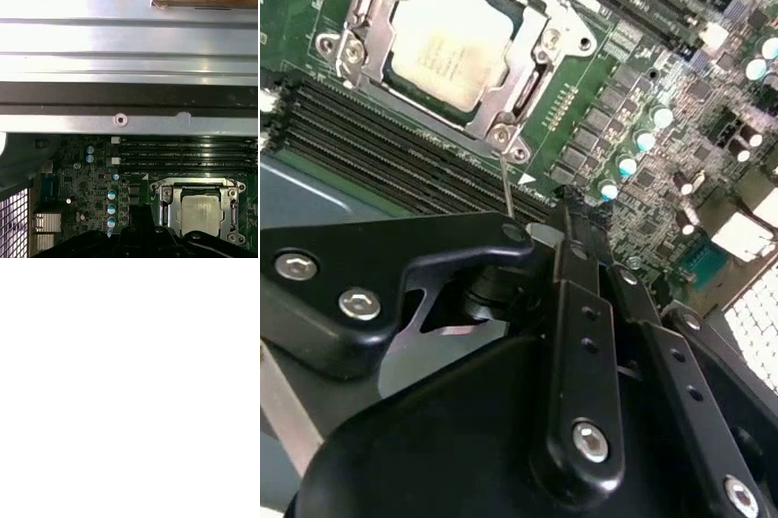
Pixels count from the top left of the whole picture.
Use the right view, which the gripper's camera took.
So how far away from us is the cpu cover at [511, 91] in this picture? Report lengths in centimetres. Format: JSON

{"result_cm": 19.1}

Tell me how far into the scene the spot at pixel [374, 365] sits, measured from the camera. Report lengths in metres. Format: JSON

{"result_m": 0.075}

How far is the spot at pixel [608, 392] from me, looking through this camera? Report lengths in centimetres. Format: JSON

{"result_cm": 7.3}

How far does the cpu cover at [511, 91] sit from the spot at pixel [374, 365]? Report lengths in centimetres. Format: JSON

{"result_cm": 14.8}

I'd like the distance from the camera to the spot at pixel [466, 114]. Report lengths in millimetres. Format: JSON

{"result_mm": 198}

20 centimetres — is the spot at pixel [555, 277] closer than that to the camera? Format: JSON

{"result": true}

